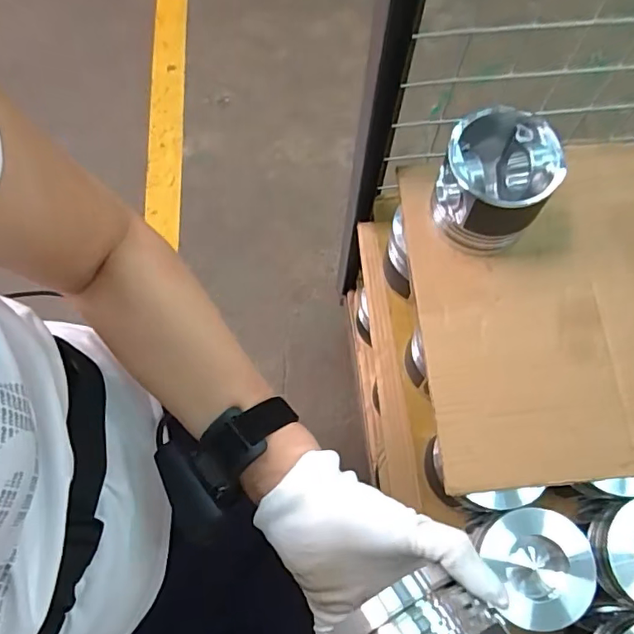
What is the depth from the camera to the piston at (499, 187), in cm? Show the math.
Edge pixels: (498, 106), (498, 249)
True size across the line of sight ~ 15.4 cm
Size in the image = 249 - 106 = 143 px
Focal length ~ 520 px
Distance = focal length * true size / size in the image = 520 * 15.4 / 143 = 56.0 cm
